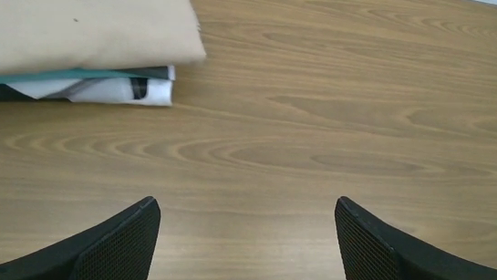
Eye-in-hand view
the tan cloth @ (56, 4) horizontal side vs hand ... left
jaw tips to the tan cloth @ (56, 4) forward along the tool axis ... 215 millimeters
